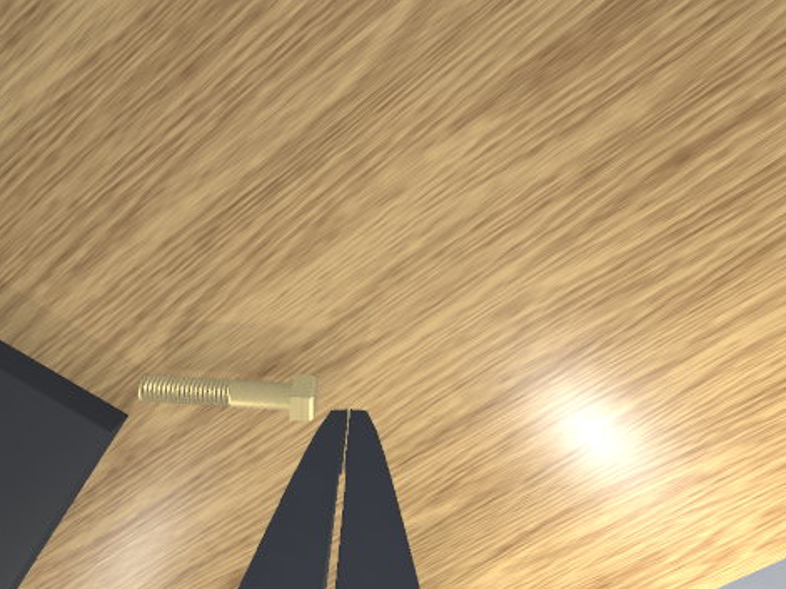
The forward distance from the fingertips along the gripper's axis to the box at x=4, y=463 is seventy-one millimetres.
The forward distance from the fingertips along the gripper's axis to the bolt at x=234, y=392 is seventy-one millimetres.
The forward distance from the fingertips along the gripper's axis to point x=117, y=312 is ninety-two millimetres.
